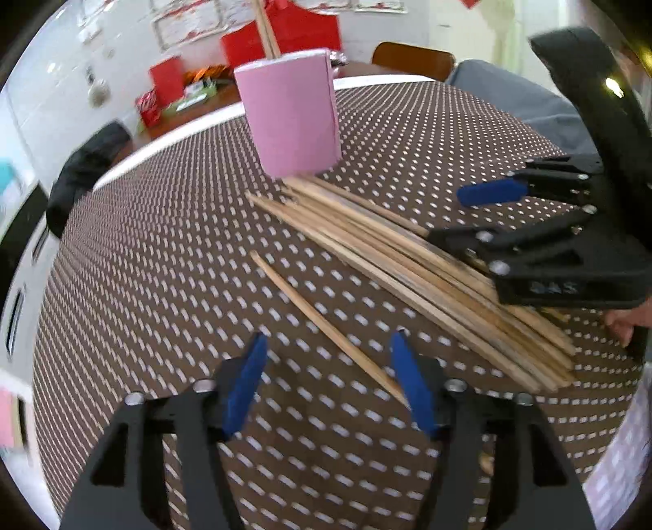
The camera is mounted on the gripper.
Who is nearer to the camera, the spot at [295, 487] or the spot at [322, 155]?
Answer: spot at [295, 487]
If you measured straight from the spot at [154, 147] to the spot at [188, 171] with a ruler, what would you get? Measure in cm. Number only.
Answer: 22.6
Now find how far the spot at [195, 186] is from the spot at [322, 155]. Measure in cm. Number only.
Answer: 14.4
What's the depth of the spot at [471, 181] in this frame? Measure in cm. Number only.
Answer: 19.6
